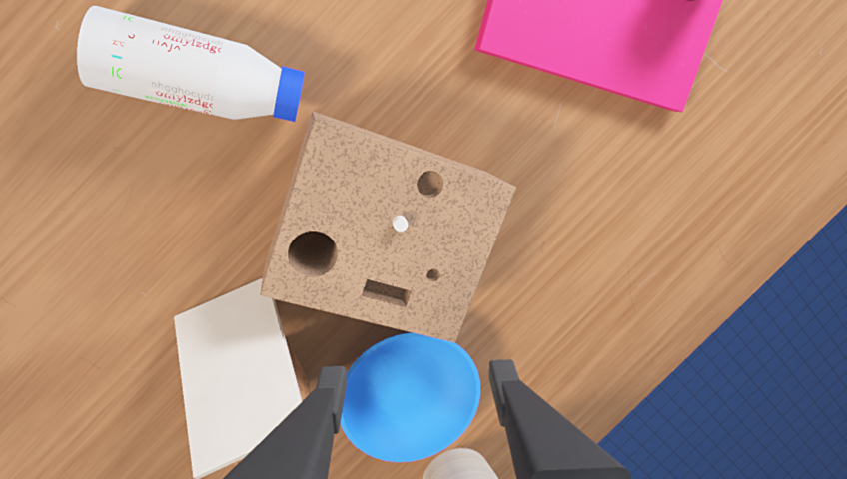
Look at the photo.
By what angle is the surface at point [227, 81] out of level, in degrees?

0°.

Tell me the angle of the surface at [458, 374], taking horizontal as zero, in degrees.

42°.

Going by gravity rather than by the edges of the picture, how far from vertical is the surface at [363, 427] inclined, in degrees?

42°.

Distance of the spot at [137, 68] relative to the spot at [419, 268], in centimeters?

19 cm.

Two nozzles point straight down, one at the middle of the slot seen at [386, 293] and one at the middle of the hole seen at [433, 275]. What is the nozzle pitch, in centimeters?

3 cm.

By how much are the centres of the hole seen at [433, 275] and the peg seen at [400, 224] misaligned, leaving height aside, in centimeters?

4 cm.

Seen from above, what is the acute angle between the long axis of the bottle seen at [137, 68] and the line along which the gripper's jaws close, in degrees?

16°.

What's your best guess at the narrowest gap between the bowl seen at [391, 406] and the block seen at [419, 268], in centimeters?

1 cm.

